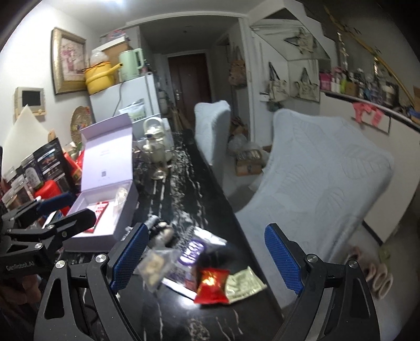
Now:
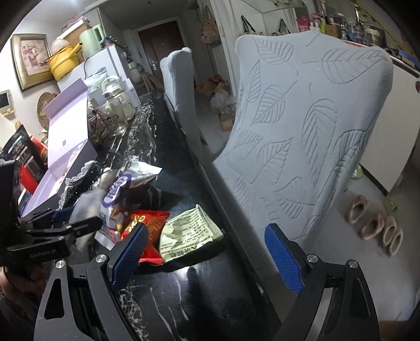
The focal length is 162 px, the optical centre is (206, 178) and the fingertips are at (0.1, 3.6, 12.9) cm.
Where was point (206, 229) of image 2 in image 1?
[256, 282]
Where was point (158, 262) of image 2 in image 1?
[225, 301]
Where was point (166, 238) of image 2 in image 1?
[229, 287]
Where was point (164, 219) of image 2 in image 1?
[228, 275]
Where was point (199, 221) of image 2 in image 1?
[251, 277]
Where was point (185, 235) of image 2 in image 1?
[242, 285]
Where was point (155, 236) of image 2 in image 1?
[221, 284]
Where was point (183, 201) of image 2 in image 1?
[236, 261]
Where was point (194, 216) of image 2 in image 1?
[248, 274]
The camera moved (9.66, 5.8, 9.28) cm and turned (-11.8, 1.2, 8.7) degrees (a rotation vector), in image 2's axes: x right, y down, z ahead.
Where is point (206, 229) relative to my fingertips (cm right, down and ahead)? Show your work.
Same point in image 1: (256, 282)
Lens distortion: too large to triangulate
Depth by eye ≈ 15.1 cm
Right of the camera = (x - centre x) · depth / focal length = (206 - 206) · 15.1 / 162 = 0.0 cm
Down from the camera = (y - centre y) · depth / focal length = (229 - 178) · 15.1 / 162 = 4.8 cm
Offset = (right, down, depth) - fingertips = (0.0, 4.8, 15.1) - (0.1, 3.6, 12.9) = (-0.1, 1.2, 2.2) cm
Between the fingers? no
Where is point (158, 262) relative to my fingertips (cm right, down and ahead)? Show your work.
Same point in image 1: (225, 301)
Lens distortion: too large to triangulate
Depth by eye ≈ 13.7 cm
Right of the camera ≈ -4.7 cm
Down from the camera ≈ 8.2 cm
Offset = (right, down, depth) - fingertips = (-4.7, 8.2, 13.7) - (0.1, 3.6, 12.9) = (-4.8, 4.6, 0.8) cm
Between the fingers? no
